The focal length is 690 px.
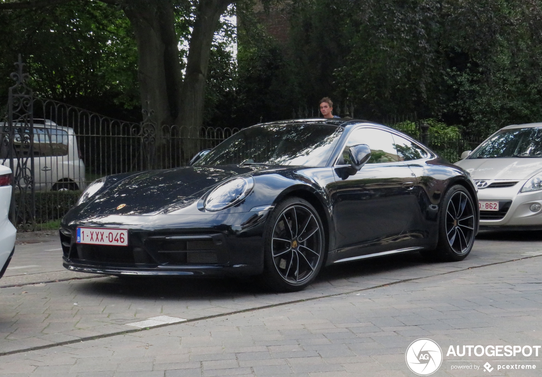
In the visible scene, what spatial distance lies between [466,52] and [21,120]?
45.7ft

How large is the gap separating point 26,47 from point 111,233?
17.3 meters

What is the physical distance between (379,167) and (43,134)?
20.8ft

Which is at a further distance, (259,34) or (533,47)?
(259,34)

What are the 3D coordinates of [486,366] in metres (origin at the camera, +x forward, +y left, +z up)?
(3.47, -1.09, -0.89)

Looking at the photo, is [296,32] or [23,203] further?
[296,32]

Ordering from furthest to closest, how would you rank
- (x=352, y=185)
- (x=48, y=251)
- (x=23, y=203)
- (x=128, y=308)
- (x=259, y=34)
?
1. (x=259, y=34)
2. (x=23, y=203)
3. (x=48, y=251)
4. (x=352, y=185)
5. (x=128, y=308)

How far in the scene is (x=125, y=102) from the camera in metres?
29.0

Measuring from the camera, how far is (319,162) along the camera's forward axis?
5.83 m

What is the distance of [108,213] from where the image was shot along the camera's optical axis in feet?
16.9

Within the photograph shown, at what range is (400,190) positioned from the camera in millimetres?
6363

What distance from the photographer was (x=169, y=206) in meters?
5.04

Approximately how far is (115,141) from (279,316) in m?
7.25

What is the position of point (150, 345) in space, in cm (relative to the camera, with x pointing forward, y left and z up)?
(387, 68, -88)

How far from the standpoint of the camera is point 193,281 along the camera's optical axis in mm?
5918

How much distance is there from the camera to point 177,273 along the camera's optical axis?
4879 millimetres

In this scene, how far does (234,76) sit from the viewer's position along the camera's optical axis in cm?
3047

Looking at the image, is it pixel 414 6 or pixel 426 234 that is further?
pixel 414 6

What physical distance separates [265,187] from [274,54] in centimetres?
2534

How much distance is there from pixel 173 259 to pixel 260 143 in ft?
5.76

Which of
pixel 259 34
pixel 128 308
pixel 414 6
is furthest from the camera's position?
pixel 259 34

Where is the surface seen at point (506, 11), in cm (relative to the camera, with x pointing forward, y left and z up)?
(1877, -643, 483)

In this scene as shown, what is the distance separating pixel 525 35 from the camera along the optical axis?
18438mm
